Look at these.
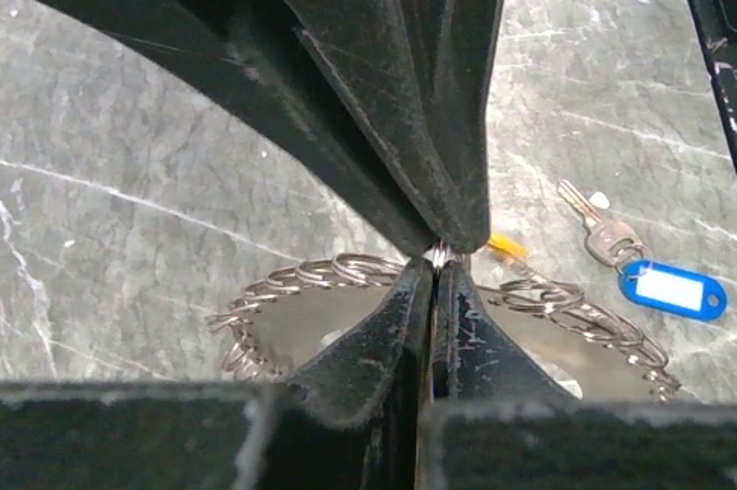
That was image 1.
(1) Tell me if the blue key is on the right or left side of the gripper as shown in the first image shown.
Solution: right
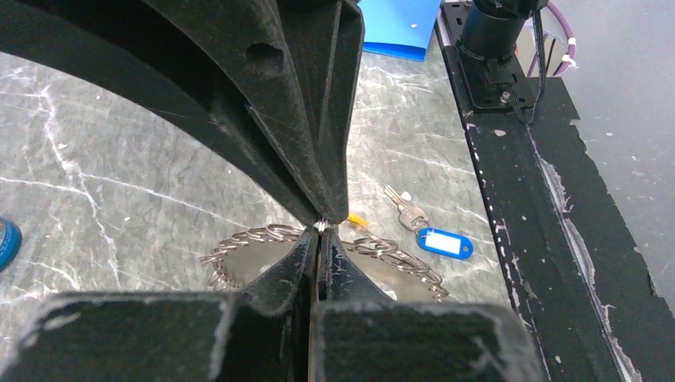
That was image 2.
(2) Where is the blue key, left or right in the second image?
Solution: right
